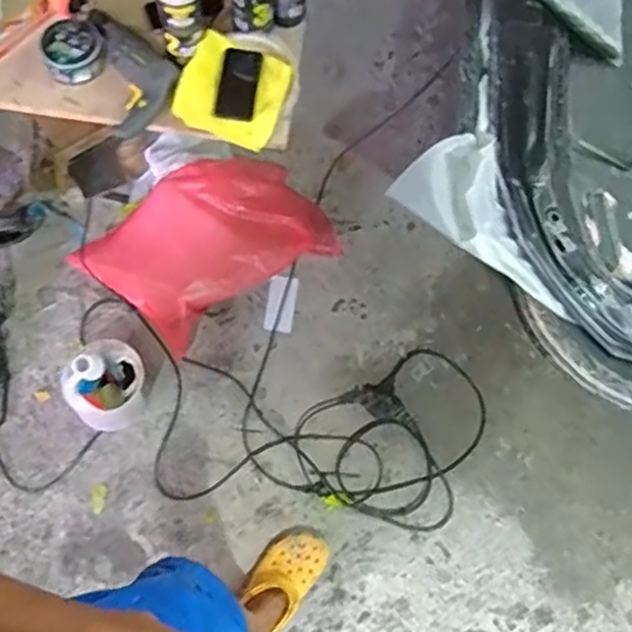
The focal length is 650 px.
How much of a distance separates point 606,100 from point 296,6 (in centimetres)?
68.8

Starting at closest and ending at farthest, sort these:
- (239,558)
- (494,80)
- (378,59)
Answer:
(494,80), (239,558), (378,59)

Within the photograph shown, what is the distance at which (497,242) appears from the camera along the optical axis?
102.6cm

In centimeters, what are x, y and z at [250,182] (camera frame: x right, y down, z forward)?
(-16.0, -32.7, 158.0)

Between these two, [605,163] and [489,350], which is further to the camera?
[489,350]

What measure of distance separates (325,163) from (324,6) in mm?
566

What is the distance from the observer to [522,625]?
135.4 cm

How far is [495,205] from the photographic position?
108.9cm

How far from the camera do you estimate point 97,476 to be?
1.423 m

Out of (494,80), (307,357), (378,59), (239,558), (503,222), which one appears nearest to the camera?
(503,222)

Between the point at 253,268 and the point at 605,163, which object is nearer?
the point at 605,163

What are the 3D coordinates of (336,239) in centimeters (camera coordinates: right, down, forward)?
(5.1, -19.3, 163.1)

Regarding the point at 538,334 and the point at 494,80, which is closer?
the point at 494,80

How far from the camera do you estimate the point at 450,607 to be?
136.2 cm

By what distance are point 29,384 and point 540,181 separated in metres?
1.167

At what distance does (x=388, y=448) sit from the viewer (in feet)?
4.791

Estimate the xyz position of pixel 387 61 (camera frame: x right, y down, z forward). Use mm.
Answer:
(204, -730, 1838)

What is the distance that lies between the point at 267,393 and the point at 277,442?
115 millimetres

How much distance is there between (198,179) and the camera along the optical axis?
1.544 meters

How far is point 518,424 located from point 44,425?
3.496 ft

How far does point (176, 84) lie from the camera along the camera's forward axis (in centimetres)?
126.3

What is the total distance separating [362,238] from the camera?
5.402ft

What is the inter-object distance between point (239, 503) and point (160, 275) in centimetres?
54.8
